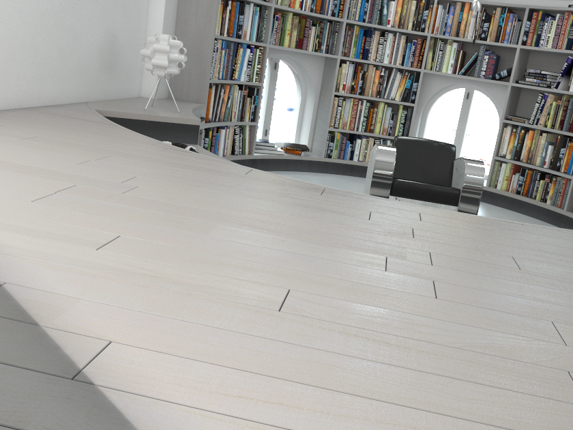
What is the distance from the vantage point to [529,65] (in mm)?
6292

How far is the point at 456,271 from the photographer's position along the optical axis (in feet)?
5.54

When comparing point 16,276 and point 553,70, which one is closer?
point 16,276

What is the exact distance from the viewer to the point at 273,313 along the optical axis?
125 centimetres

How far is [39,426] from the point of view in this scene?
804mm

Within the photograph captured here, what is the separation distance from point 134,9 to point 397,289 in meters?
3.81

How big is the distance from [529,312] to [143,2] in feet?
13.5

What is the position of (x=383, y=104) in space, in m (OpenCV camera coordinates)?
(1.08, -1.22, 6.64)

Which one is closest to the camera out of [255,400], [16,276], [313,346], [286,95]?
[255,400]

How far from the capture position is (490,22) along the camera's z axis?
20.4 feet

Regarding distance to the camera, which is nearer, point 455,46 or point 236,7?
point 236,7

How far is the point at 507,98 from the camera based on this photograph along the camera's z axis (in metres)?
6.17

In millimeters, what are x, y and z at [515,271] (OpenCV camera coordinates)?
(678, 167, 1779)

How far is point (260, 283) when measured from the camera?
1397mm

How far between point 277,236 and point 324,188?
80 cm

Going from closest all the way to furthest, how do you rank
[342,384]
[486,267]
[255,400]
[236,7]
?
[255,400], [342,384], [486,267], [236,7]

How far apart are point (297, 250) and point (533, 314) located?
622mm

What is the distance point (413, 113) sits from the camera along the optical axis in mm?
6606

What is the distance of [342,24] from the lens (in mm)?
6305

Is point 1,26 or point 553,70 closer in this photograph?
point 1,26

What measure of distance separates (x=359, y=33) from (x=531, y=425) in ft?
19.5

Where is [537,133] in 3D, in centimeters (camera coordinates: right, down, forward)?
(253, -82, 600)

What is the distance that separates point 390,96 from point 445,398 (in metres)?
5.91
